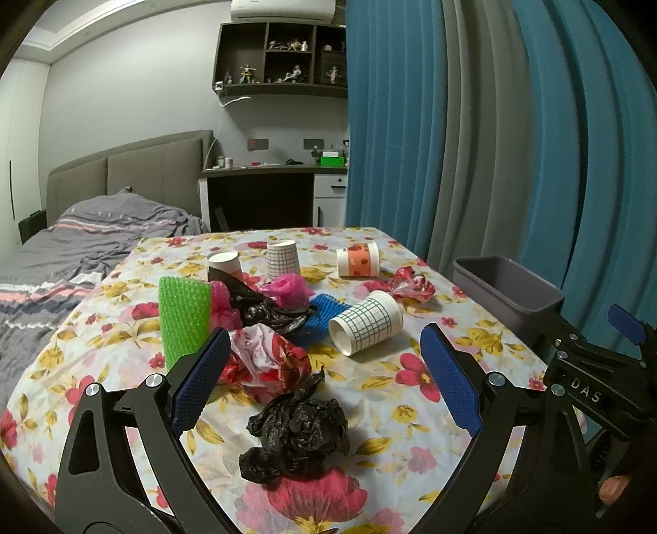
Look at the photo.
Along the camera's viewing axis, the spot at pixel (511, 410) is 2.0 inches out.
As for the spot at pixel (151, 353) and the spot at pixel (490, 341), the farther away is the spot at pixel (490, 341).
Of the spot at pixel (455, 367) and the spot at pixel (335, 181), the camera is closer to the spot at pixel (455, 367).
